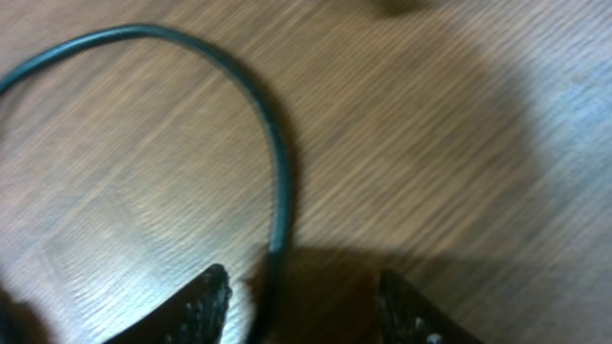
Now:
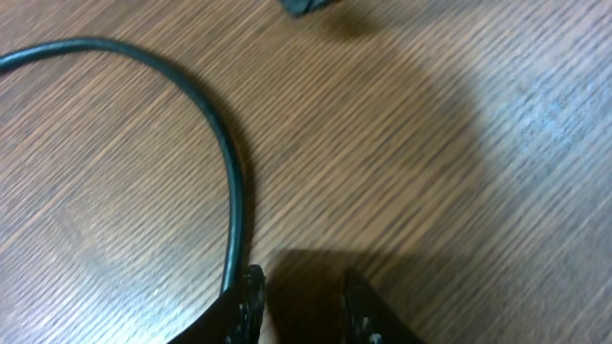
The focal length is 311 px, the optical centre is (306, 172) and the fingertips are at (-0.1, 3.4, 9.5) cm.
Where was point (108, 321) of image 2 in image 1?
[158, 295]
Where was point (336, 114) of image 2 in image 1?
[381, 102]
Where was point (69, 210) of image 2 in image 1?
[123, 189]
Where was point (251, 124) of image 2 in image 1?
[296, 111]
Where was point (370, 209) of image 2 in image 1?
[415, 198]
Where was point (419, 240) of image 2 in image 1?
[465, 230]
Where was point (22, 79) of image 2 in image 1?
[80, 66]
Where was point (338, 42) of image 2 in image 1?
[384, 29]
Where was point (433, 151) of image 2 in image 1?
[482, 141]
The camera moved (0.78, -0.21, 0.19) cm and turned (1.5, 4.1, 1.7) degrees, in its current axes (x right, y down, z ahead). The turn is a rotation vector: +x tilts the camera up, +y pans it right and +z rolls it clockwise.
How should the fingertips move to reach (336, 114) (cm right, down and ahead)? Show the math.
In image 1: (381, 102)
Lens distortion: small
With the camera's turn undone = (381, 102) rotated by (-1.5, -4.1, -1.7) degrees = (356, 110)
Parallax in x = 356 - 336 = 20 px
Pixels from centre = 356 - 306 = 50 px
Depth = (focal length * move right - pixels from centre * move ahead) / parallax = (311 * 0.78 - 50 * 0.19) / 20 = (242.58 - 9.5) / 20 = 233.08 / 20 = 11.7 cm
Right of the camera = (x - centre x) * depth / focal length = (336 - 306) * 11.7 / 311 = 1.1 cm
Down from the camera = (y - centre y) * depth / focal length = (114 - 172) * 11.7 / 311 = -2.2 cm
Offset = (right, down, depth) - fingertips = (1.1, -2.2, 11.7) - (-0.1, 3.4, 9.5) = (1.2, -5.6, 2.2) cm
Would the fingertips close on that exact spot? no
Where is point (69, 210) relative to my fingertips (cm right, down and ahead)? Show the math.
In image 1: (123, 189)
Lens distortion: small, but the shift is too small to rely on once the turn is undone
Depth by eye ≈ 11.7 cm
Right of the camera = (x - centre x) * depth / focal length = (69 - 306) * 11.7 / 311 = -8.9 cm
Down from the camera = (y - centre y) * depth / focal length = (210 - 172) * 11.7 / 311 = 1.4 cm
Offset = (right, down, depth) - fingertips = (-8.9, 1.4, 11.7) - (-0.1, 3.4, 9.5) = (-8.8, -2.0, 2.2) cm
Would the fingertips close on that exact spot? no
